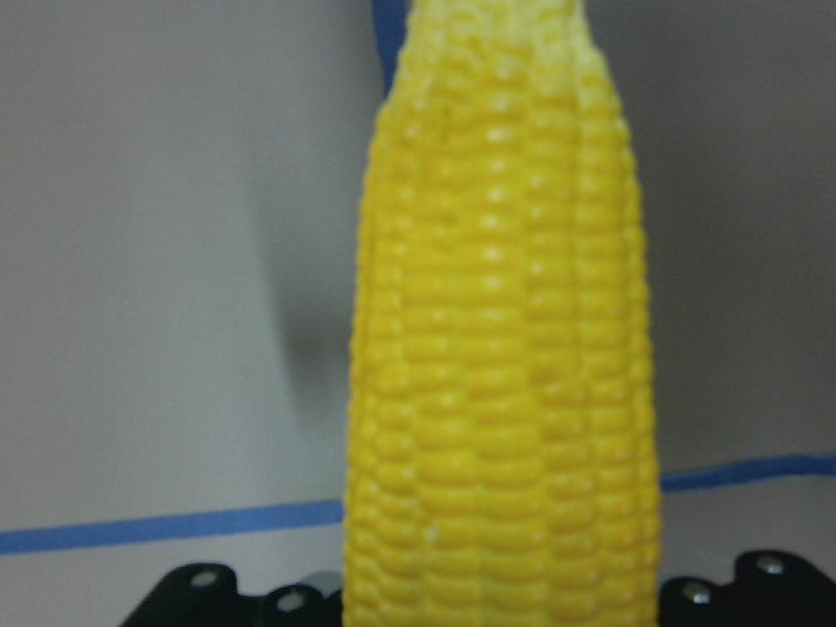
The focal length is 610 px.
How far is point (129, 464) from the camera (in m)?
0.234
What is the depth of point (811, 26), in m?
0.194
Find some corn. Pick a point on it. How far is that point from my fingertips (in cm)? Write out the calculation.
Where the fingertips would meet: at (468, 533), depth ≈ 16.0 cm
Corn: at (503, 493), depth ≈ 9.6 cm
Ahead = object depth − fingertip depth = 9.6 − 16.0 = -6.4 cm
Right of the fingertips ≈ 0.1 cm
Down from the fingertips ≈ -2.9 cm
Total distance = √(ahead² + right² + down²) = √((-6.4)² + 0.1² + (-2.9)²) = 7.0 cm
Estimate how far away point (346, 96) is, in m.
0.206
